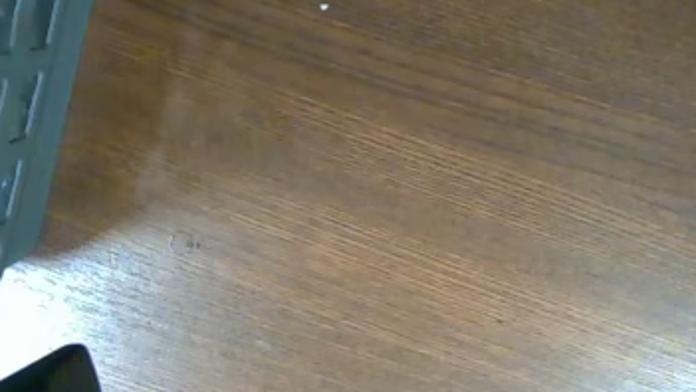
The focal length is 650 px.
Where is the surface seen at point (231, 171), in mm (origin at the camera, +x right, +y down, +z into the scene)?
(-52, -12, 302)

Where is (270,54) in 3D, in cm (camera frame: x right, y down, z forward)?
(-3.3, -6.2, 28.5)

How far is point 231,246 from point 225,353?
0.055 m

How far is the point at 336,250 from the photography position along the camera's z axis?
301 millimetres

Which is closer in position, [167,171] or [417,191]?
[417,191]

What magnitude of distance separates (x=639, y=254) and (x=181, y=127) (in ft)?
0.698

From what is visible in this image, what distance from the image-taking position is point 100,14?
0.296 m

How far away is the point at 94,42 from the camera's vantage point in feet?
0.985

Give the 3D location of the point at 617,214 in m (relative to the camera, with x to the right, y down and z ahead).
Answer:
(0.117, 0.008, 0.270)

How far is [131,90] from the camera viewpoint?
0.302m

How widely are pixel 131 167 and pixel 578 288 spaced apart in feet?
0.695

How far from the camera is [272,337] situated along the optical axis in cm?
31.8

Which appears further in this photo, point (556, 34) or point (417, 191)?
point (417, 191)

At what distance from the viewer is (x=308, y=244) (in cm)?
30.3

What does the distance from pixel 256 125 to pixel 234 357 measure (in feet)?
0.375

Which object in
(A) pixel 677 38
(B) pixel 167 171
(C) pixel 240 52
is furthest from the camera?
(B) pixel 167 171

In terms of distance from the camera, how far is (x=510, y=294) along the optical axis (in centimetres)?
28.9

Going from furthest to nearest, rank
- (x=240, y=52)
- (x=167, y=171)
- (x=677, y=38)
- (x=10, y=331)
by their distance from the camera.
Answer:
(x=10, y=331)
(x=167, y=171)
(x=240, y=52)
(x=677, y=38)

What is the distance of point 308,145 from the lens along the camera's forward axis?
291mm

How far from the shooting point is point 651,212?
0.266 m

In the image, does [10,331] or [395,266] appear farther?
[10,331]

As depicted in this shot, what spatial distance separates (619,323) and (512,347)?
0.049 meters
